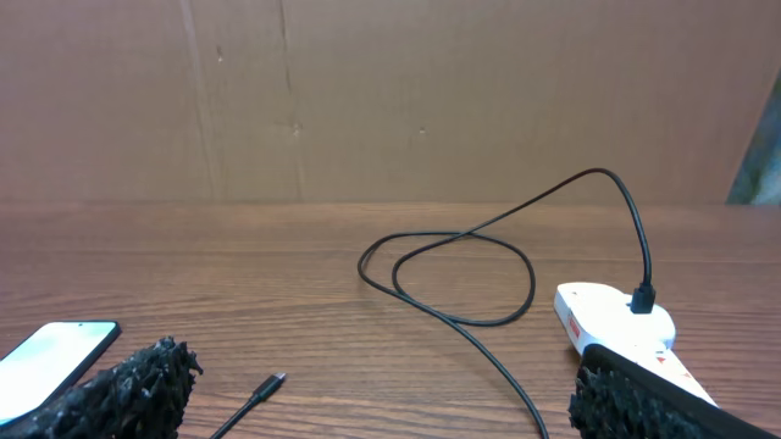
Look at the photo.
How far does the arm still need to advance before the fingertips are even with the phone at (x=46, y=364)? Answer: About 17.3 cm, forward only.
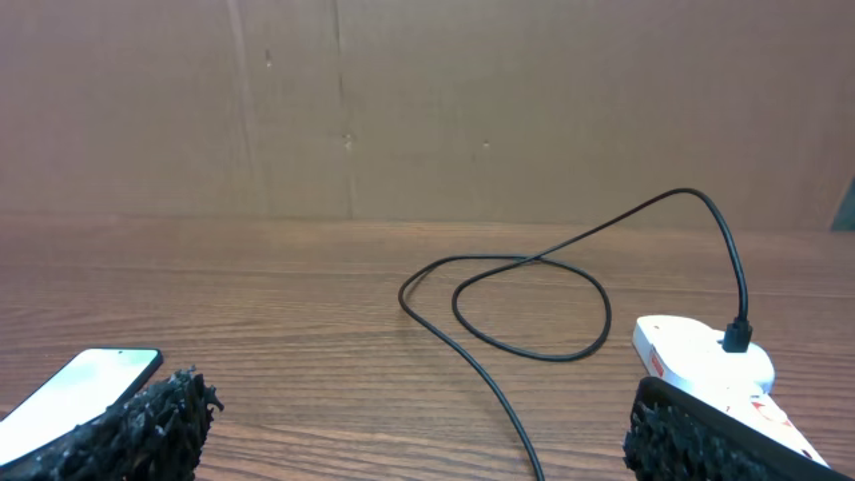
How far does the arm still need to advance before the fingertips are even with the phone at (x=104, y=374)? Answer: About 19.9 cm, forward only.
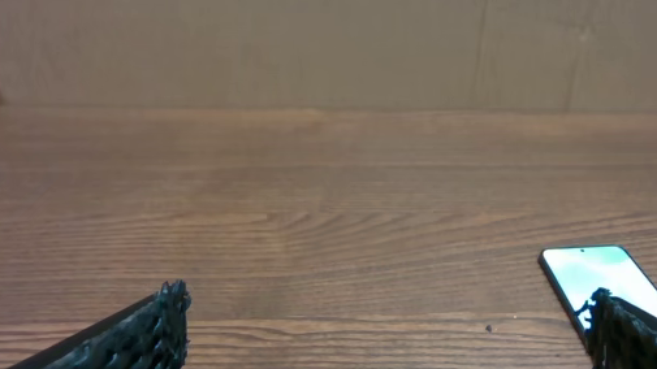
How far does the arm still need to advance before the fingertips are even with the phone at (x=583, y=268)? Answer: About 19.6 cm, forward only.
